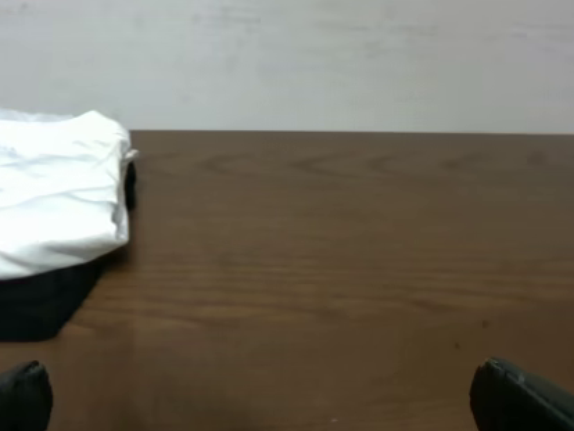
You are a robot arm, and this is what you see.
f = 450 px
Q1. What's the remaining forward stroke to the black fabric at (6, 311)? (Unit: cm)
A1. About 17.2 centimeters.

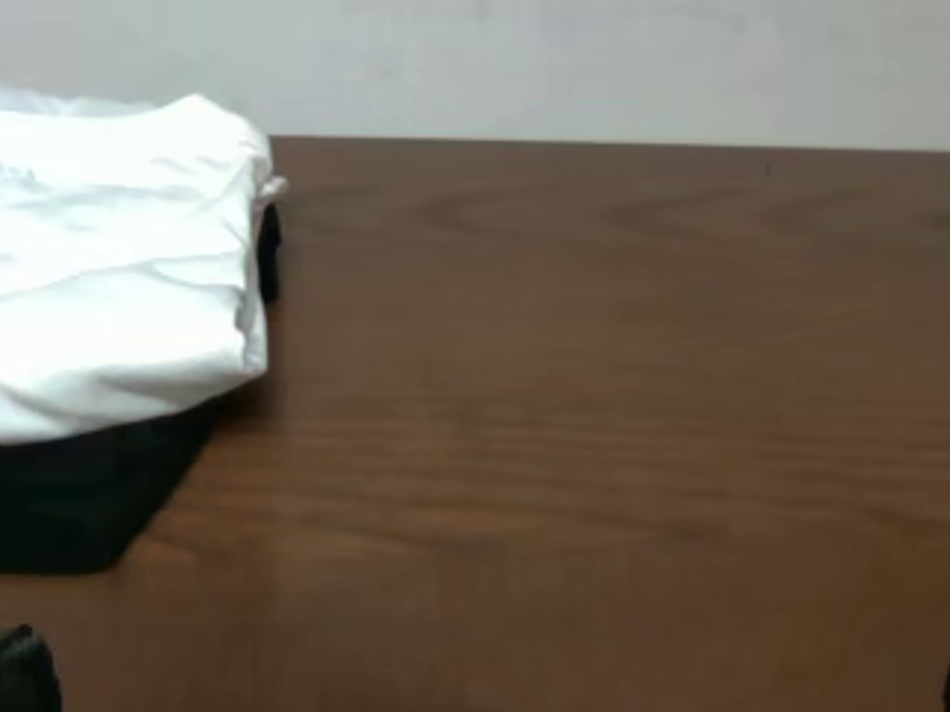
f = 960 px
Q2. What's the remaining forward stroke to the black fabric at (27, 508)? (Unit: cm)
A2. About 17.8 centimeters.

